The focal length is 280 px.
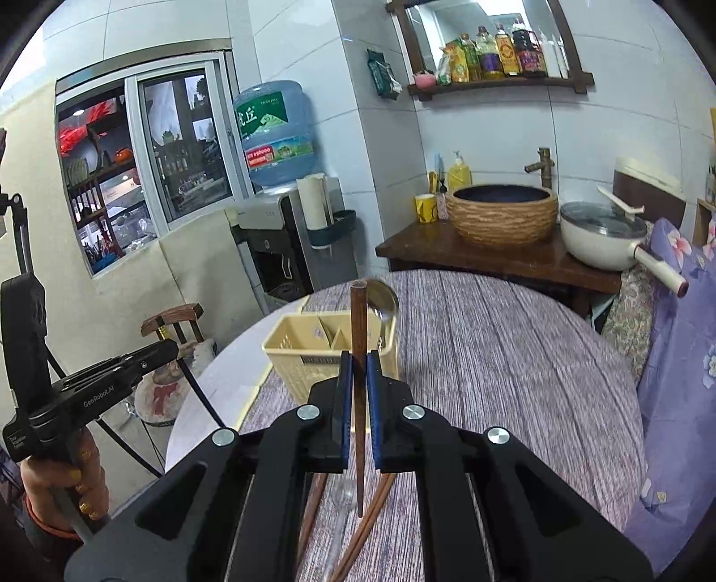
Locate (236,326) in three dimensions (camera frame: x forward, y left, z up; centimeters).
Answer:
(110.6, 53.3, -16.2)

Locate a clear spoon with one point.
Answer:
(342, 497)

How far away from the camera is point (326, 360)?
27.1 centimetres

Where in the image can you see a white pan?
(603, 237)

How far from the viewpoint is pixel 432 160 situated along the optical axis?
1.107 meters

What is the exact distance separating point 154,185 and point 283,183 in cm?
50.8

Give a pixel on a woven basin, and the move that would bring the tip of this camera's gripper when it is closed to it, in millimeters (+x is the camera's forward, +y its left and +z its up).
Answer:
(503,215), offset (517, -385, 233)

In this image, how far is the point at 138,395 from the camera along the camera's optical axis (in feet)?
1.949

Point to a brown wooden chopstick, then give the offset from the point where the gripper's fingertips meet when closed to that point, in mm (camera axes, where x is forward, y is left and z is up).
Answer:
[356, 323], offset (-15, 2, 22)

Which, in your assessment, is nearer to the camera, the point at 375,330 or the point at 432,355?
the point at 375,330

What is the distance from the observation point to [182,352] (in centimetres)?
77.1

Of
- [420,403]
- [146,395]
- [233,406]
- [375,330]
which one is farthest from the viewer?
[146,395]

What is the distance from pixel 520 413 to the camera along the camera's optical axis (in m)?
0.297

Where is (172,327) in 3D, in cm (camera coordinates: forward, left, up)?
(83.6, 68.0, -14.0)

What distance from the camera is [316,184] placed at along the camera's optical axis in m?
0.792

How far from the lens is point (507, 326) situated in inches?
17.89

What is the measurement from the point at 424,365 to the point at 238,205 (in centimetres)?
92.2

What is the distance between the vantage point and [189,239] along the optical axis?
898 mm

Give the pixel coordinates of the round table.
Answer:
(492,358)

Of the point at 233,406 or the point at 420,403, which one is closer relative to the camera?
the point at 420,403

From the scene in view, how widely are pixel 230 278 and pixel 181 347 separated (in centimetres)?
36.9

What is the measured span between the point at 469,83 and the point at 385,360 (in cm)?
103.7
